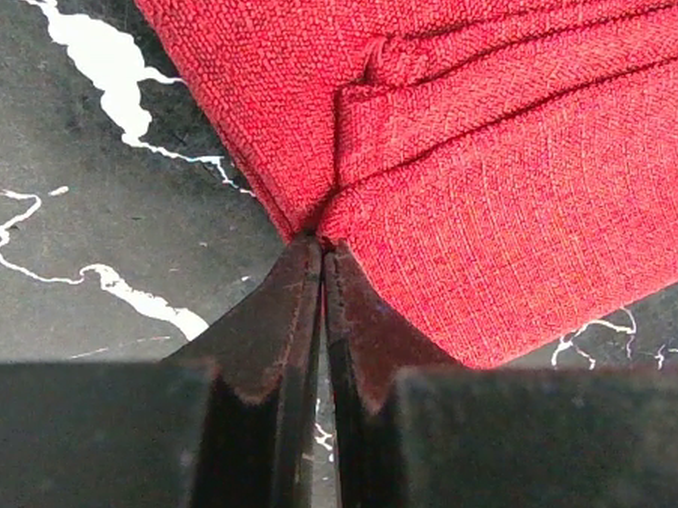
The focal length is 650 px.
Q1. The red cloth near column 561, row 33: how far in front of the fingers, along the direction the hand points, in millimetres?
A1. Roughly 23 millimetres.

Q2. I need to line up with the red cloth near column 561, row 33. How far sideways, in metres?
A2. Right: 0.049 metres.

